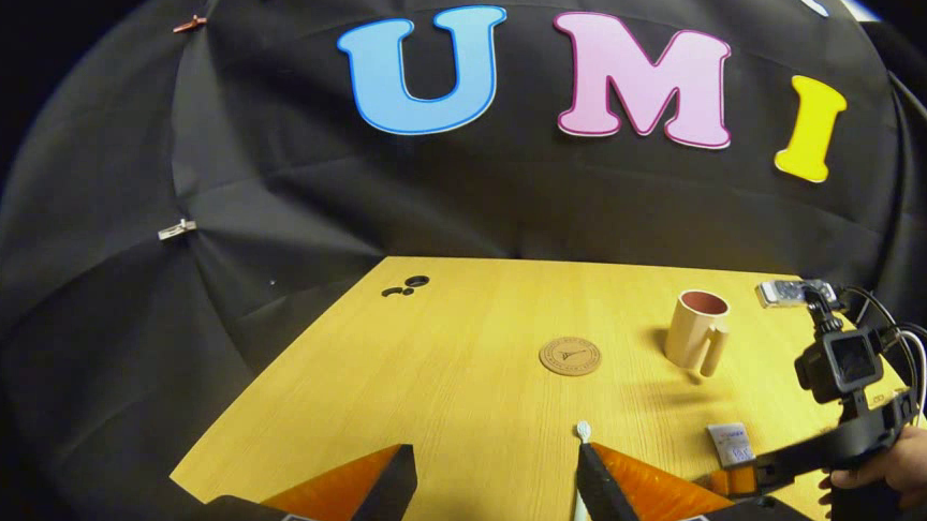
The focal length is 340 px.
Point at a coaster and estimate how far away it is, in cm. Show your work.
Pixel: (569, 356)
Edge pixels: (540, 356), (601, 356)
Apparent size = 601 - 540 = 61 px
Physical size ≈ 9.0 cm
Depth = focal length × physical size / apparent size = 340 × 9.0 / 61 = 50.2 cm
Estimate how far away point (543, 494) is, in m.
0.28
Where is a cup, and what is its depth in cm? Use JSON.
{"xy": [697, 329], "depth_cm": 40.3}
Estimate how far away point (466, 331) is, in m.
0.54
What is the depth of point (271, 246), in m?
0.67
